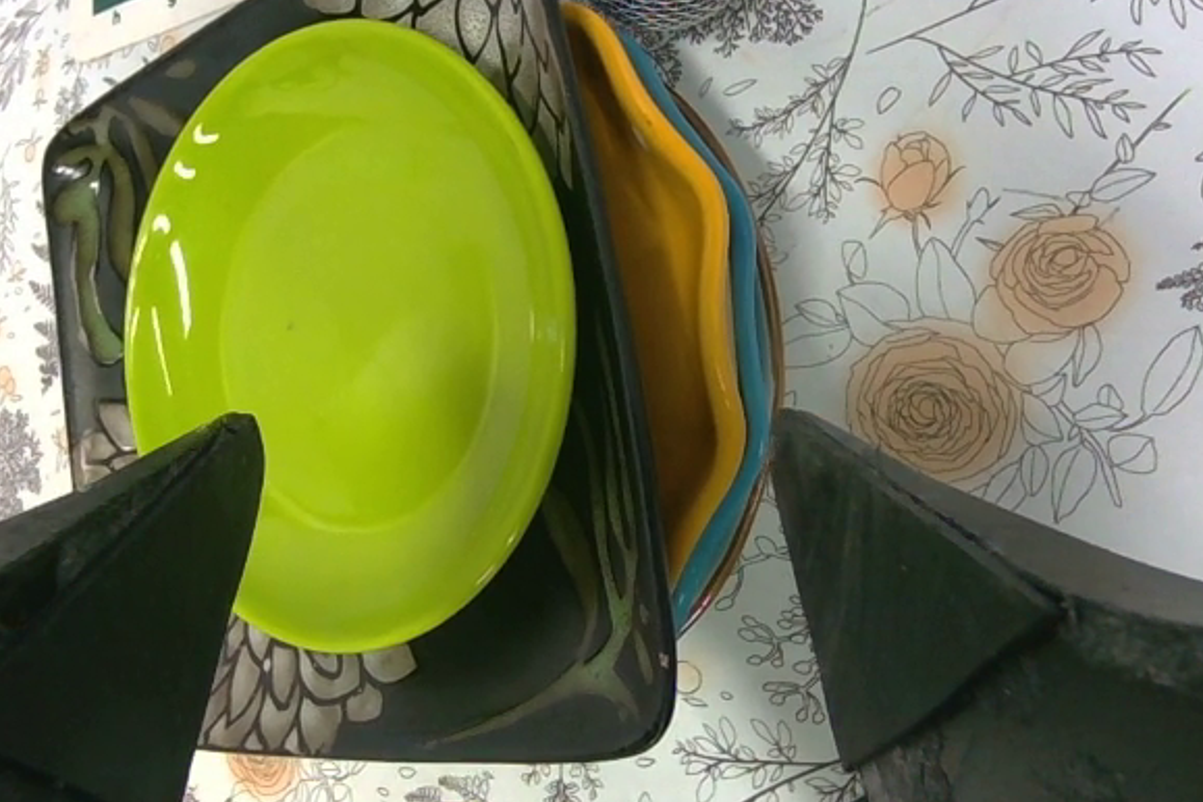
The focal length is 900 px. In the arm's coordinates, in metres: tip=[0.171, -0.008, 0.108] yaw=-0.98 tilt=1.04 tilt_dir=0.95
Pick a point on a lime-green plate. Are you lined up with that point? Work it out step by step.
Lime-green plate: at (348, 298)
Going straight down, the gripper lands at: (604, 425)
Error right in the image ≈ -0.071 m
Error up in the image ≈ 0.030 m
Image right, in the arm's axes = (cos(yaw), sin(yaw)) = (cos(-0.98), sin(-0.98)) = (0.557, -0.830)
Image up, in the arm's axes = (-sin(yaw), cos(yaw)) = (0.830, 0.557)
Move = error right × image right + error up × image up = -0.071 × (0.557, -0.830) + 0.030 × (0.830, 0.557) = (-0.015, 0.076) m
Target = tip + move = (0.171, -0.008) + (-0.015, 0.076) = (0.156, 0.068) m
Distance to move = √((-0.015)² + 0.076²) = 0.077 m
Lined up (within 0.02 m)? 0.077 ≥ 0.02, so no
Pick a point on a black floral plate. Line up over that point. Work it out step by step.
Black floral plate: at (539, 682)
Going straight down, the gripper lands at: (604, 425)
Error right in the image ≈ -0.018 m
Error up in the image ≈ -0.054 m
Image right, in the arm's axes = (cos(yaw), sin(yaw)) = (cos(-0.98), sin(-0.98)) = (0.557, -0.830)
Image up, in the arm's axes = (-sin(yaw), cos(yaw)) = (0.830, 0.557)
Move = error right × image right + error up × image up = -0.018 × (0.557, -0.830) + (-0.054) × (0.830, 0.557) = (-0.055, -0.015) m
Target = tip + move = (0.171, -0.008) + (-0.055, -0.015) = (0.116, -0.023) m
Distance to move = √((-0.055)² + (-0.015)²) = 0.057 m
Already lined up (within 0.02 m)? 0.057 ≥ 0.02, so no
